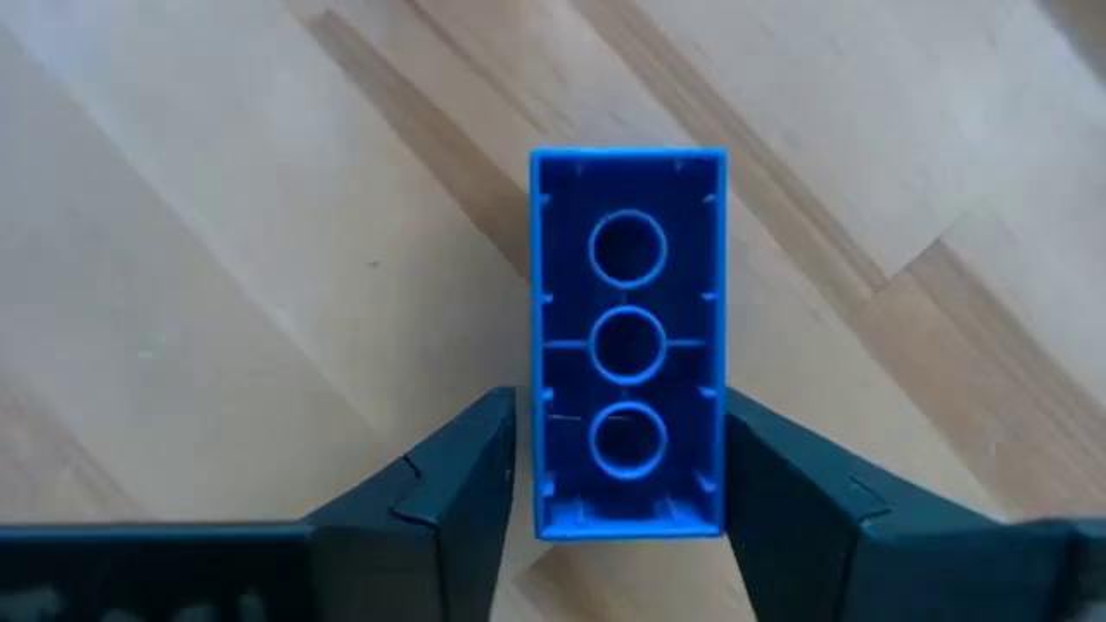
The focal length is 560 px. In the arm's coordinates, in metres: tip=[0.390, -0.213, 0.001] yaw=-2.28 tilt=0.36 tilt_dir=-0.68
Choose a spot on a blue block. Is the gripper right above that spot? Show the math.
Blue block: at (628, 341)
Going straight down, the gripper lands at: (617, 408)
Offset right in the image ≈ 0.000 m
Offset up in the image ≈ 0.013 m
Image right, in the arm's axes = (cos(yaw), sin(yaw)) = (cos(-2.28), sin(-2.28)) = (-0.651, -0.759)
Image up, in the arm's axes = (-sin(yaw), cos(yaw)) = (0.759, -0.651)
Move = offset right × image right + offset up × image up = 0.000 × (-0.651, -0.759) + 0.013 × (0.759, -0.651) = (0.010, -0.008) m
Target = tip + move = (0.390, -0.213) + (0.010, -0.008) = (0.400, -0.221) m
Distance to move = √(0.010² + (-0.008)²) = 0.013 m
Lined up (within 0.02 m)? 0.013 < 0.02, so yes
